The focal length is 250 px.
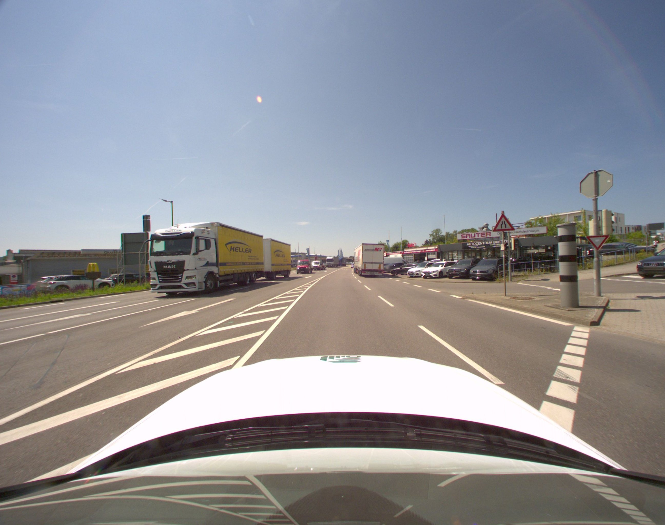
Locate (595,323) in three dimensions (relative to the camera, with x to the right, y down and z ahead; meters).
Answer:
(6.16, 1.47, 5.92)

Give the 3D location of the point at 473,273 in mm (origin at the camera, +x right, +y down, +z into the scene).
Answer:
(10861, 991, 19758)

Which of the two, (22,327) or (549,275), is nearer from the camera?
(22,327)

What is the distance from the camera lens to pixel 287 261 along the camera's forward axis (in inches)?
1160

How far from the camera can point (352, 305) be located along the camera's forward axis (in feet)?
30.7

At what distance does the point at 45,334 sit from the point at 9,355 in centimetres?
197

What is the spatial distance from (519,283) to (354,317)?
14.3 meters

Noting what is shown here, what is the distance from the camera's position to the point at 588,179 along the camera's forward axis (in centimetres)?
904

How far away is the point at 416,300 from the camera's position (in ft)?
34.8

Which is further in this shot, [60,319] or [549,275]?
[549,275]

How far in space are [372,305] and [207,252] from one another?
9.41 metres

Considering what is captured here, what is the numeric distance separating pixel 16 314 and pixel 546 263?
3520 cm

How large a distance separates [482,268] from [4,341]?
23485 millimetres

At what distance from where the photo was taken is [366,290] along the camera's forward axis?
591 inches

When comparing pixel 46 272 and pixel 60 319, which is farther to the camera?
pixel 46 272

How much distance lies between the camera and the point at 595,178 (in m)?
8.81

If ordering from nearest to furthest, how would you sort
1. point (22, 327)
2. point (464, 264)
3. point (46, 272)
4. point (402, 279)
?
point (22, 327), point (464, 264), point (402, 279), point (46, 272)

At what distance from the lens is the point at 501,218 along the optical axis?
10.4 metres

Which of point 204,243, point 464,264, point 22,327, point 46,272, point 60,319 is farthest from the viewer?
point 46,272

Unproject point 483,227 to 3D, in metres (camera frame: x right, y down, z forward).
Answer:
(37.78, -8.57, 63.98)

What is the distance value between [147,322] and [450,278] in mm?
21479

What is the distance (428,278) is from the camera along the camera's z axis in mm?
23080

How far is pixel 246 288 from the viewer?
16645 mm
